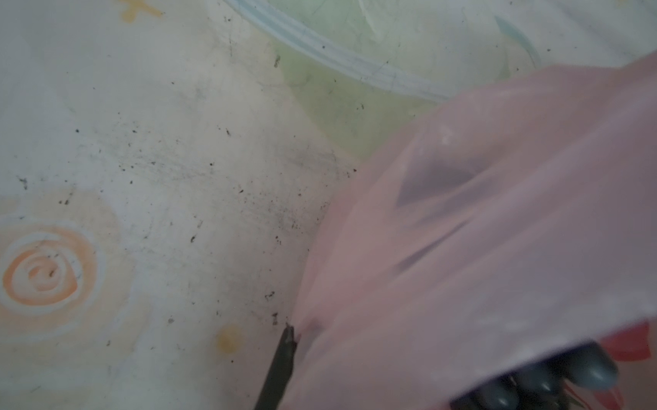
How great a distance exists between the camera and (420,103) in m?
0.185

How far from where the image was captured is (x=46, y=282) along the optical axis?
101mm

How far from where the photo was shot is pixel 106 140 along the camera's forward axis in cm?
11.6

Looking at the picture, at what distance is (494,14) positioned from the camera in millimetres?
229

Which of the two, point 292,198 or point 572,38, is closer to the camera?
point 292,198

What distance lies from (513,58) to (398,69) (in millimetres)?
118

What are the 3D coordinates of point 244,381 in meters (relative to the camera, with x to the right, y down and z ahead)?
(-0.041, 0.078, 0.123)

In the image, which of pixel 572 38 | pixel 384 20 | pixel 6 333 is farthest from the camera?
pixel 572 38

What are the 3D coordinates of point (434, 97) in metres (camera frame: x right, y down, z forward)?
(0.075, -0.072, 0.191)

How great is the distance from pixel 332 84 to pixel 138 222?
0.131m

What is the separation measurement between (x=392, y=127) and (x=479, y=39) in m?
0.119

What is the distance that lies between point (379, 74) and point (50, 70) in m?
0.182

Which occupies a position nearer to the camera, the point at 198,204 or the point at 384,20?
the point at 198,204

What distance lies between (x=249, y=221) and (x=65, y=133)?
94 mm

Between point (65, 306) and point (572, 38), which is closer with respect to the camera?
point (65, 306)

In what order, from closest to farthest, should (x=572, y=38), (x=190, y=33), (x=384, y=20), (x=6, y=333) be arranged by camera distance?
(x=6, y=333) → (x=190, y=33) → (x=384, y=20) → (x=572, y=38)

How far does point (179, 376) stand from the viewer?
4.48 inches

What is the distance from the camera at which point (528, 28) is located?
0.793 ft

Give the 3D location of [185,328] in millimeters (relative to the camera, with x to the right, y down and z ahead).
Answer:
(-67, 54, 117)

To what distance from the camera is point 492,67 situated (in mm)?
217

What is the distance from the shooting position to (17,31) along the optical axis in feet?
0.356

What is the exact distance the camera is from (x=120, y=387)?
0.346 feet

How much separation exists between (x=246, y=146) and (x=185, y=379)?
109mm
